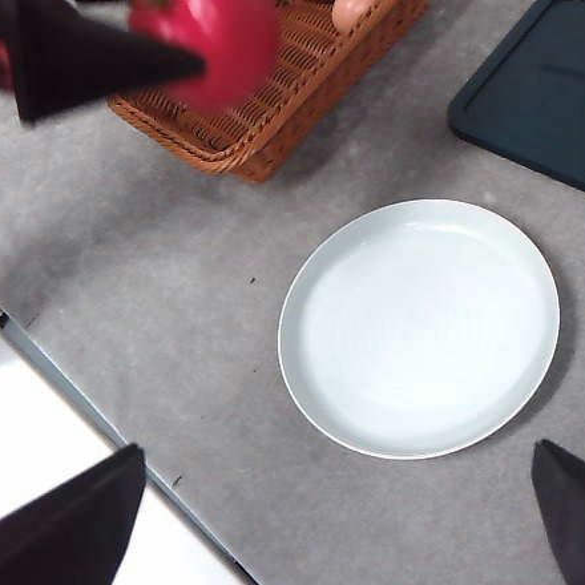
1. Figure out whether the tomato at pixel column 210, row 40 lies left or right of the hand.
left
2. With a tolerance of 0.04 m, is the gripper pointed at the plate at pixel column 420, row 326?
no
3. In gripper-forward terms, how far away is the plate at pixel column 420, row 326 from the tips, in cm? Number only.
26.9
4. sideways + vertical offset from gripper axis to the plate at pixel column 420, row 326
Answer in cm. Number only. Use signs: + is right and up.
(5.5, -7.9)
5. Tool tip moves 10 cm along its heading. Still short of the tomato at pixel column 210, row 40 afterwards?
yes
